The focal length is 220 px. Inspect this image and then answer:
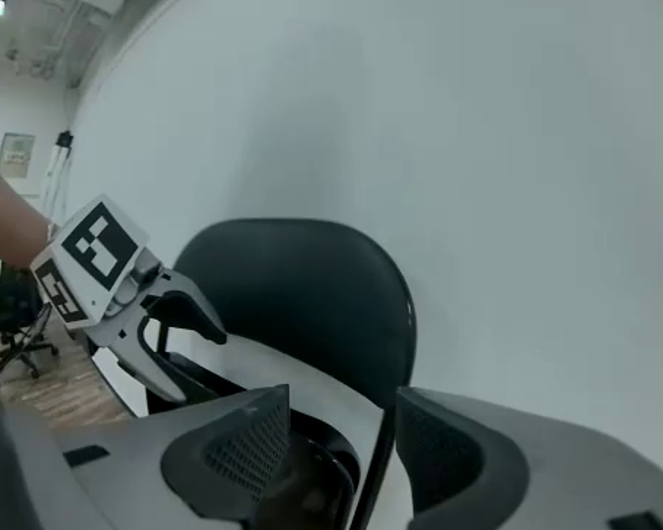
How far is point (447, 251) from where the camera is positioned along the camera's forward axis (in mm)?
250

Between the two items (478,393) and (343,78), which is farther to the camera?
(343,78)

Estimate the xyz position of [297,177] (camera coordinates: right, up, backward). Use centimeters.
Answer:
(-5.1, 13.2, -31.7)

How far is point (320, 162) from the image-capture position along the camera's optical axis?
30.7cm

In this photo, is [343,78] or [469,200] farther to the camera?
[343,78]

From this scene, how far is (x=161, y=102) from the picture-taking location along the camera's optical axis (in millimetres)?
468

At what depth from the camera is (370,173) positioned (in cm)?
28.4

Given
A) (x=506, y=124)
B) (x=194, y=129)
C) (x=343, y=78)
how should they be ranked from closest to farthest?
(x=506, y=124)
(x=343, y=78)
(x=194, y=129)

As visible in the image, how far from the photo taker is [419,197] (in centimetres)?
26.3

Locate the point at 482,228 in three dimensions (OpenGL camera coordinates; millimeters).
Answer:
(186, 47, -238)

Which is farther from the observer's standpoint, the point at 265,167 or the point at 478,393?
the point at 265,167

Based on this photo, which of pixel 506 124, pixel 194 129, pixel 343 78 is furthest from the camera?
pixel 194 129

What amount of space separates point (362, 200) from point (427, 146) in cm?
11.3

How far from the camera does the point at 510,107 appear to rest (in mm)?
214

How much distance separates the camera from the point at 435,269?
0.25 metres

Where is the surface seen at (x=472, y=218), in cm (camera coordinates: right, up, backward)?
(17.4, 5.9, -24.2)

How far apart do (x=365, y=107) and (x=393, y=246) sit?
0.687 ft

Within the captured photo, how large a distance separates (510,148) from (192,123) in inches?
23.68

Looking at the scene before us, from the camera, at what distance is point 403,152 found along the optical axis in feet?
0.89

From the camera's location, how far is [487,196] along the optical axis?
23.6 cm

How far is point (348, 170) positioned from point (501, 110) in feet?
0.76

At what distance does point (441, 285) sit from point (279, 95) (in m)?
0.40

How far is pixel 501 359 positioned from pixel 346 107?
41.2cm
